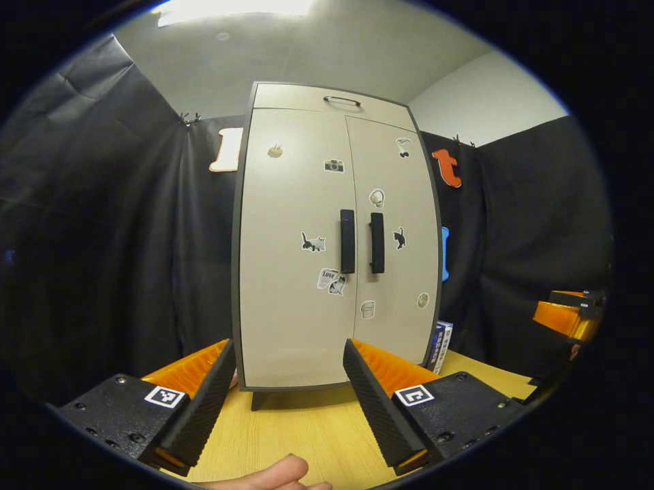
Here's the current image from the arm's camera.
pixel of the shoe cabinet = (329, 251)
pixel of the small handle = (343, 101)
